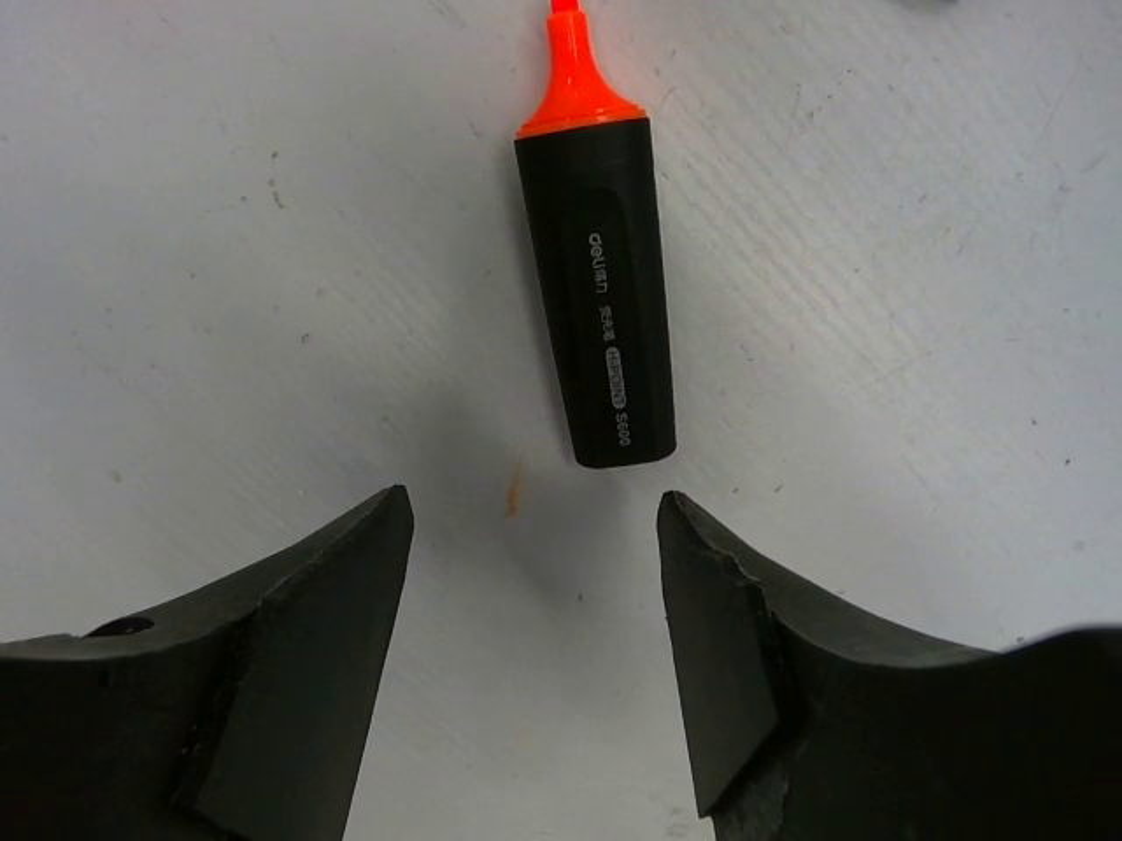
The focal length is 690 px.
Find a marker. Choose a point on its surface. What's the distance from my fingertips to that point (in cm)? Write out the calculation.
Where the fingertips would meet: pixel (532, 507), depth ~ 14.9 cm
Marker: pixel (586, 158), depth ~ 13.4 cm
Forward = object depth - fingertip depth = 13.4 - 14.9 = -1.5 cm
Right of the fingertips ~ 1.1 cm
Down from the fingertips ~ -7.0 cm
Distance = sqrt(forward**2 + right**2 + down**2) = sqrt((-1.5)**2 + 1.1**2 + (-7.0)**2) = 7.2 cm
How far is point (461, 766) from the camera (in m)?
0.20
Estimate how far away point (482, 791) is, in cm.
20.6
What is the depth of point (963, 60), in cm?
14.0
